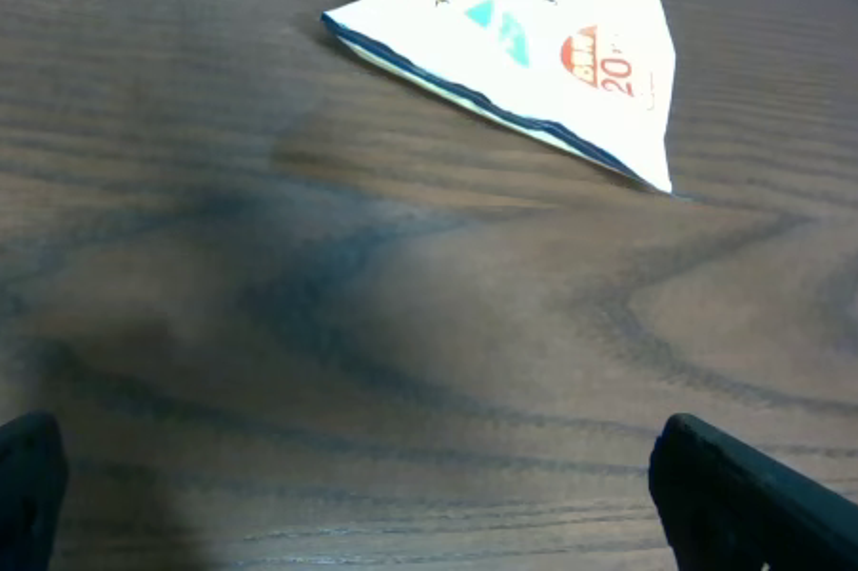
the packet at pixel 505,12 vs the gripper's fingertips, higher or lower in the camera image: higher
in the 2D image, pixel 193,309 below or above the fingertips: above
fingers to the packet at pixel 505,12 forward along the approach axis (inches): 5.9
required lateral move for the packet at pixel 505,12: right
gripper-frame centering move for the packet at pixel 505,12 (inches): 2.0 right and 1.8 up
